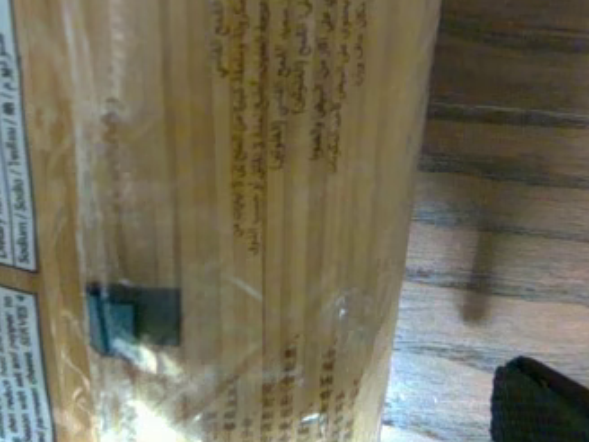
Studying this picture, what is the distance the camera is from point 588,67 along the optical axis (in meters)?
0.100

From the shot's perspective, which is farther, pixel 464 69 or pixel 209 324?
pixel 464 69

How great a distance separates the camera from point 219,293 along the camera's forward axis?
6.7 centimetres

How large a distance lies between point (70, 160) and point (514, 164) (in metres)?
0.077

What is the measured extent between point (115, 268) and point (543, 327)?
89 mm

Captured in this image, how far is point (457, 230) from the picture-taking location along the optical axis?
0.110m

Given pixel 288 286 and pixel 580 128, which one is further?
pixel 580 128

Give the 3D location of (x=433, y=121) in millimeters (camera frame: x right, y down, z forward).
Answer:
(23, -17, 100)

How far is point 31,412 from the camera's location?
0.074m

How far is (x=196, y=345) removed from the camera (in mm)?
70

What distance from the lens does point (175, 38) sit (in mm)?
54

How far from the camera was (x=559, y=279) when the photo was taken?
116 mm

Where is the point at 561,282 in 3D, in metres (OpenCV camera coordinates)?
(0.048, 0.011, 0.117)

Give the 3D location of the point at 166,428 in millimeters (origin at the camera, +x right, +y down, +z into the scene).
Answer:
(-17, 26, 74)

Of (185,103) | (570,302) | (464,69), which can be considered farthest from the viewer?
(570,302)

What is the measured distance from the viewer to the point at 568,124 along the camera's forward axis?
104 mm

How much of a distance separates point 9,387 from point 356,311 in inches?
1.82

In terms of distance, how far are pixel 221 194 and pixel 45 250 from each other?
2.2cm

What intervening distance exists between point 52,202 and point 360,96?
0.117 ft

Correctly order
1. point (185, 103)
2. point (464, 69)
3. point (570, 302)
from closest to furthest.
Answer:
point (185, 103) → point (464, 69) → point (570, 302)

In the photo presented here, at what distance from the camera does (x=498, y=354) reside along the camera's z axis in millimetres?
122

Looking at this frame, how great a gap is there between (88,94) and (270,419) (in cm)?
4.7

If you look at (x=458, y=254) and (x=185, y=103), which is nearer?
(x=185, y=103)
